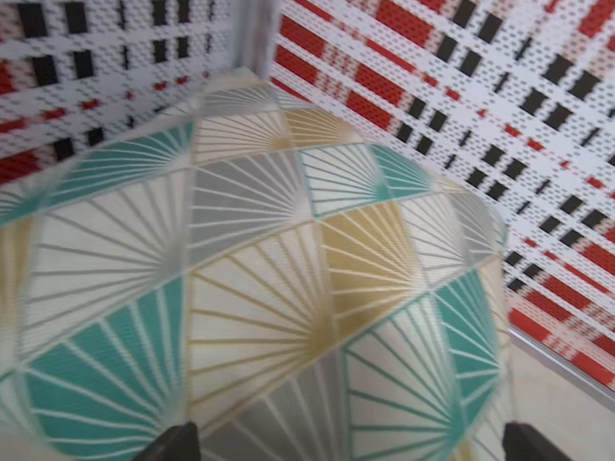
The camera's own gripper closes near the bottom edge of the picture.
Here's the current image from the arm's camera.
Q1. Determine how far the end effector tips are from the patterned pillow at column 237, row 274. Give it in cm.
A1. 9.8 cm

